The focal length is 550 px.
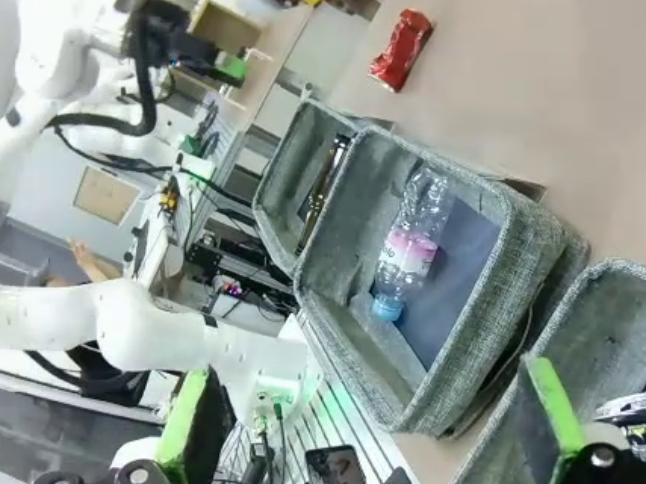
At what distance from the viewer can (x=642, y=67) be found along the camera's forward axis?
0.417m

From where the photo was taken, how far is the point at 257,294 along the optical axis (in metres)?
2.715

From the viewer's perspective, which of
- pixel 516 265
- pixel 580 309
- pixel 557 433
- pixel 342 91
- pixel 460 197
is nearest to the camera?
pixel 557 433

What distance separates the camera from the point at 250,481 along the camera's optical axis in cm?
97.1

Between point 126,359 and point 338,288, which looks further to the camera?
point 126,359

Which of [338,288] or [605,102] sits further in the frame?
[338,288]

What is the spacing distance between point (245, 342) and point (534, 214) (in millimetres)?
702

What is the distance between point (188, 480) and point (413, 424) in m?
0.348

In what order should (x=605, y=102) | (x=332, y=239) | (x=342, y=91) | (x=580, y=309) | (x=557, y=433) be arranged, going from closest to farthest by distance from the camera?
(x=557, y=433)
(x=580, y=309)
(x=605, y=102)
(x=332, y=239)
(x=342, y=91)

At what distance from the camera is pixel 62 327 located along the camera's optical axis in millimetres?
806

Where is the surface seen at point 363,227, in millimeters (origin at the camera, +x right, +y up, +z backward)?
(49, 17, -665)

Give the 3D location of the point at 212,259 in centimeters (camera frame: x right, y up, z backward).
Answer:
(-52.7, -8.3, -259.0)

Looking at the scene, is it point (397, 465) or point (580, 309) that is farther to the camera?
point (397, 465)

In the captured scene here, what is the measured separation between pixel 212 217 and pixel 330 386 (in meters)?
1.856

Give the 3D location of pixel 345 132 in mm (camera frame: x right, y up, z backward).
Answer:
(37, 182, -903)

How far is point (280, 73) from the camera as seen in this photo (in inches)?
92.46

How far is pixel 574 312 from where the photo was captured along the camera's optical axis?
1.040 feet

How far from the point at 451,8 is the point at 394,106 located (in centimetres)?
17.7

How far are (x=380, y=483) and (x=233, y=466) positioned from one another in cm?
51.6

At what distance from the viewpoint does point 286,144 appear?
3.088 feet

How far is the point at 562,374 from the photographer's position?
0.336 m

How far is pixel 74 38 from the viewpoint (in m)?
0.660

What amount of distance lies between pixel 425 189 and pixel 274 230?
1.031 feet
